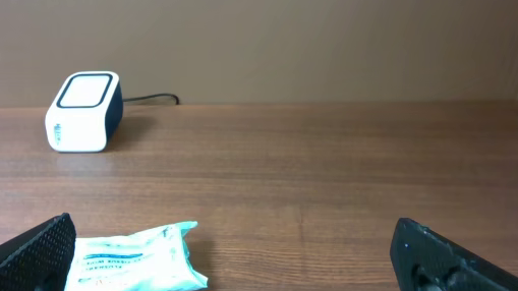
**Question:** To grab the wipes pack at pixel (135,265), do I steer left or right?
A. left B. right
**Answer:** A

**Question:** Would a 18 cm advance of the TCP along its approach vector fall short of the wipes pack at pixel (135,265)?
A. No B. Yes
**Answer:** A

